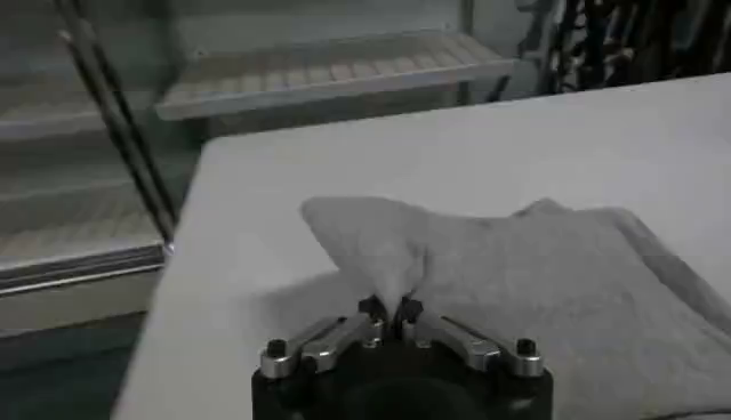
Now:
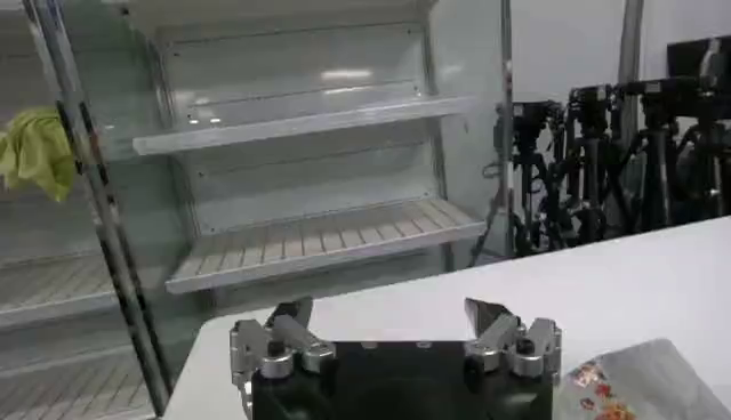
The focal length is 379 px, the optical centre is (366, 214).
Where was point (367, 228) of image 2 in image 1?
[379, 60]
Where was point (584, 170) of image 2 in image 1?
[637, 7]
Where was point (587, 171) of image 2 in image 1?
[640, 10]
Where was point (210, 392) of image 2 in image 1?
[224, 205]
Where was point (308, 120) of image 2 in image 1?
out of view
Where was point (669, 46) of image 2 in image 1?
out of view
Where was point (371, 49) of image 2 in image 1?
out of view
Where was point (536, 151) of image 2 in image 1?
out of view
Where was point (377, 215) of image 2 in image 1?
[391, 47]
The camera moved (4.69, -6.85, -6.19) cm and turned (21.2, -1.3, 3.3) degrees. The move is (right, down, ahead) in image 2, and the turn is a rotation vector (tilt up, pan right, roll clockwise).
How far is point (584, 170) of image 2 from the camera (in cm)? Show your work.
Same point in image 1: (637, 7)
Lens distortion: small
With the camera's turn undone = (637, 7) rotated by (-21.2, 1.3, -3.3) degrees = (609, 150)
Disparity in x = 609 - 584 = 25 px
Pixels from centre = 609 - 366 = 243 px
Depth = (focal length * move right - pixels from centre * move ahead) / disparity = (379 * 4.69 - 243 * (-6.19)) / 25 = (1777.51 - (-1504.17)) / 25 = 3281.68 / 25 = 131.3 cm
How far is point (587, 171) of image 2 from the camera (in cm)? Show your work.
Same point in image 1: (640, 10)
Lens distortion: small
With the camera's turn undone = (640, 10) rotated by (-21.2, 1.3, -3.3) degrees = (612, 152)
Disparity in x = 612 - 587 = 25 px
Pixels from centre = 612 - 366 = 246 px
Depth = (focal length * move right - pixels from centre * move ahead) / disparity = (379 * 4.69 - 246 * (-6.19)) / 25 = (1777.51 - (-1522.74)) / 25 = 3300.25 / 25 = 132.0 cm
